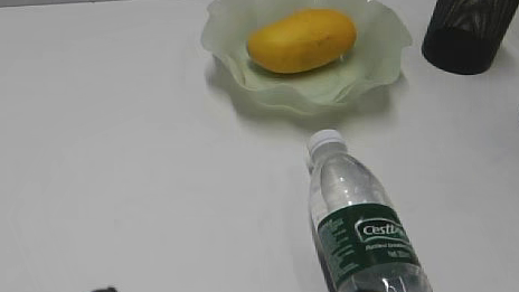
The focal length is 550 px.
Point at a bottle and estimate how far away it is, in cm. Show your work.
Pixel: (367, 248)
Endpoints: (321, 249), (396, 214)
Apparent size = √((396 − 321)² + (249 − 214)²) = 83 px
True size ≈ 5.8 cm
Distance from the camera = focal length × true size / apparent size = 550 × 5.8 / 83 = 38.4 cm
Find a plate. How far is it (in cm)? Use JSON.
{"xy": [252, 6], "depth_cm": 60.5}
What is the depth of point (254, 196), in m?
0.462
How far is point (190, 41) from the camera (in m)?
0.625
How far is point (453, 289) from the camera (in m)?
0.403
